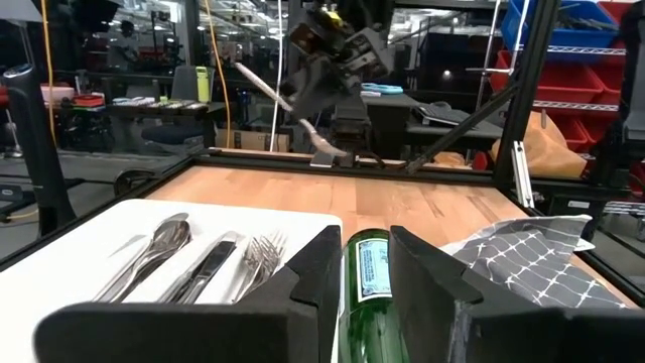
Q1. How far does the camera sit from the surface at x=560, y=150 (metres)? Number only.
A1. 1.736

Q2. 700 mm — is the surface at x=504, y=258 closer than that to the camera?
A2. yes

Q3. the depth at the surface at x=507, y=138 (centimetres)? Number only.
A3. 72.9

